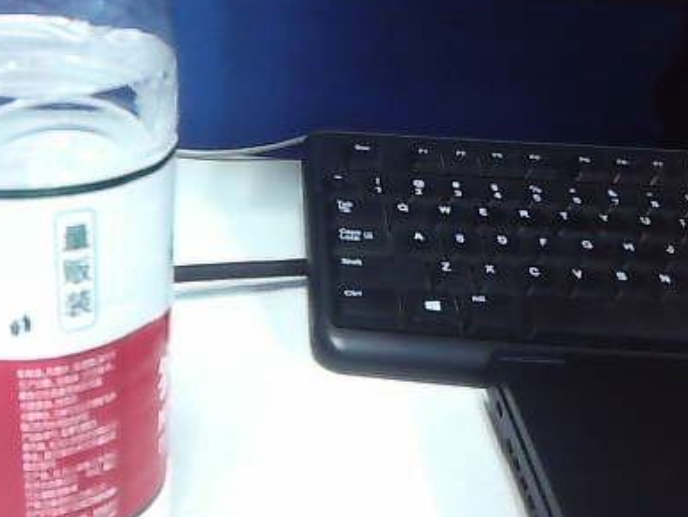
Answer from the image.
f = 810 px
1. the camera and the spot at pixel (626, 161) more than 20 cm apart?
Yes.
